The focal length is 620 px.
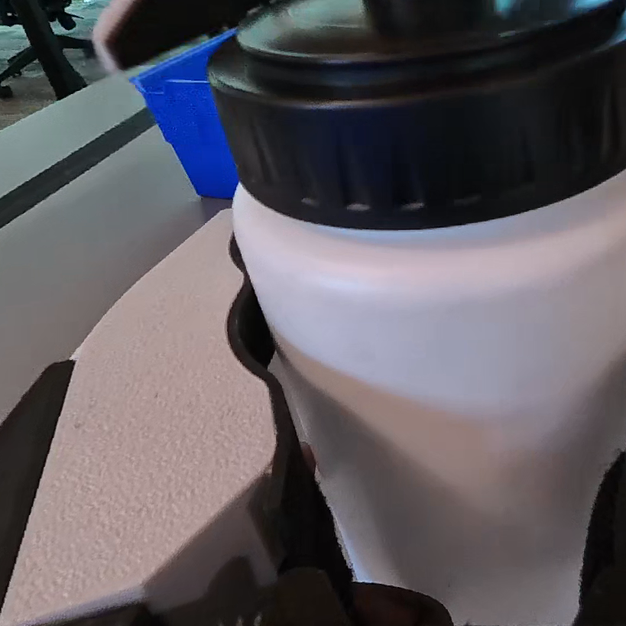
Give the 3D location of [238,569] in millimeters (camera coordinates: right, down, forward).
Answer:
(-7, 27, 74)

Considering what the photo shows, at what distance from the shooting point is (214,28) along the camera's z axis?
0.117 metres

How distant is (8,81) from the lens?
12.206 ft

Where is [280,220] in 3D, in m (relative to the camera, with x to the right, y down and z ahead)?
(-0.003, -0.013, 0.086)

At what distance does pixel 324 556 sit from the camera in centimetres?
15.1

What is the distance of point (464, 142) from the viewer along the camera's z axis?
0.214 ft

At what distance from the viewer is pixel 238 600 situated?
0.076m

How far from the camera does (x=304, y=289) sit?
0.085 metres

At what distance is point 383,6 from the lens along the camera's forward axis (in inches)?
2.87

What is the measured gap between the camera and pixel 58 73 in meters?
2.566

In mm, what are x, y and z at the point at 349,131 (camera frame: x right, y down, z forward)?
(5, -21, 69)

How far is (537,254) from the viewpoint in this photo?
0.071 m
